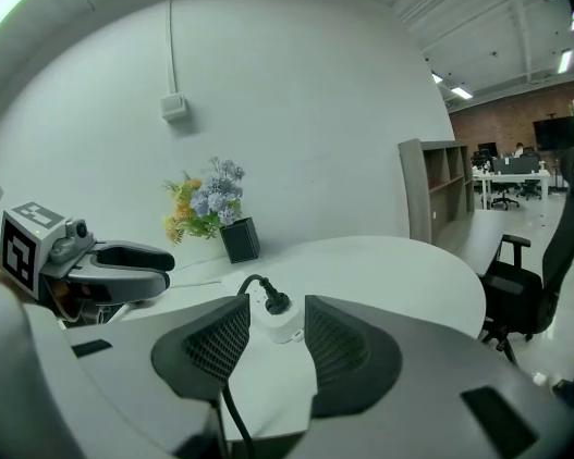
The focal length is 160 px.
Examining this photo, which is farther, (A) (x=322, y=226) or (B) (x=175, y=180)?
(A) (x=322, y=226)

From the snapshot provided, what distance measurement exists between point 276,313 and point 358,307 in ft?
0.513

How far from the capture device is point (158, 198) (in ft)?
1.594

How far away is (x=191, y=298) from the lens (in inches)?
14.02

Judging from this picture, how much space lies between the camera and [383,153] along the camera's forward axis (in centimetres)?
75.4

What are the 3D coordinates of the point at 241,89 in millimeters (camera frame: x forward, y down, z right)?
(496, -547, -172)

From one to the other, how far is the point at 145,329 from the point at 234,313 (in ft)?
0.167

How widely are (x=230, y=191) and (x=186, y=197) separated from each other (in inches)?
4.98

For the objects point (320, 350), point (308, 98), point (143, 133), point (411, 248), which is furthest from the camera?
point (308, 98)

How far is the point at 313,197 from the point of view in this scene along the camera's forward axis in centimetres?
66.8

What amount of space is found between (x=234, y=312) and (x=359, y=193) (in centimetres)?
78.0

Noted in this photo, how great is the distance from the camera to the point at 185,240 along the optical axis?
21.42 inches

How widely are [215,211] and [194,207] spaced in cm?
5.6

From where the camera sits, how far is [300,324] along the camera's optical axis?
213 millimetres

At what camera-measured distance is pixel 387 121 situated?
733 millimetres

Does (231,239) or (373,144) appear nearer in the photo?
(231,239)

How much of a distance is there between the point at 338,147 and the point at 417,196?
1.817ft

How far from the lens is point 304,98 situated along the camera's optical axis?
57.8 cm

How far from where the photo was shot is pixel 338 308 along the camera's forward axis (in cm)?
9.3

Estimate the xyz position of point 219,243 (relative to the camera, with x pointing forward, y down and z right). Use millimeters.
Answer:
(582, 54, -250)

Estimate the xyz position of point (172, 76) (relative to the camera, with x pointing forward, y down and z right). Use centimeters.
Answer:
(39.2, -59.2, -44.1)

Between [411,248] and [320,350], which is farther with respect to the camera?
[411,248]

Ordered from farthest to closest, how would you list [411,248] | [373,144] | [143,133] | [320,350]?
[373,144]
[143,133]
[411,248]
[320,350]
